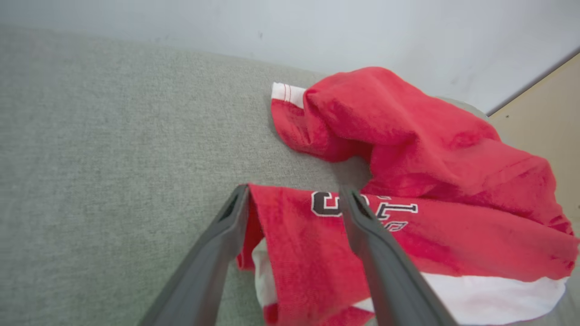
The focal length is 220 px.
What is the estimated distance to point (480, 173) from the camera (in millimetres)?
137

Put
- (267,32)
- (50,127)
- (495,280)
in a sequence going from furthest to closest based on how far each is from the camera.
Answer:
(267,32) → (495,280) → (50,127)

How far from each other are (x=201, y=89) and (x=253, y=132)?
5.6 centimetres

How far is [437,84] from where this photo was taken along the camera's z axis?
792 mm

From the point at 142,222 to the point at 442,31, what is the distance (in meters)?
0.805

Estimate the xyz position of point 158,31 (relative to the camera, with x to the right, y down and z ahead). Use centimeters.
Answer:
(-24.2, -26.3, 39.5)

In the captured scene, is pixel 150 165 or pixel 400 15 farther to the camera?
pixel 400 15

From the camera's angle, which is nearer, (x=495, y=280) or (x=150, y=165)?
(x=150, y=165)

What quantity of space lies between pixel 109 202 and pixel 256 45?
0.470 m

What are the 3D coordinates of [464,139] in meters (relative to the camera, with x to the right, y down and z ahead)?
(0.137, -0.027, 0.171)

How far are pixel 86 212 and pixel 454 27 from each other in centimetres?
85.5

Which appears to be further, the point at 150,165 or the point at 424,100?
the point at 424,100

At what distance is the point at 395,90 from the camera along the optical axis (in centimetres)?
17.0

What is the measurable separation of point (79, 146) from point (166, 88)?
71 mm

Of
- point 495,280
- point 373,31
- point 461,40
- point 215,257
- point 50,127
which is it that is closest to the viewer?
point 215,257

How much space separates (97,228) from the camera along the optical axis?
0.322 feet

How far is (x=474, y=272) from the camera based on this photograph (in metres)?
0.150

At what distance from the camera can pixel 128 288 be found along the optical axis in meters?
0.091

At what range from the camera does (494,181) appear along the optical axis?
139 millimetres

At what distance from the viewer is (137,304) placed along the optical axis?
8.9 centimetres

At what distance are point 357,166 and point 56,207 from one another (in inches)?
7.37

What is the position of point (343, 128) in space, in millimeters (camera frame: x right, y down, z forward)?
(33, -28, 140)

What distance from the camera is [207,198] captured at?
125mm
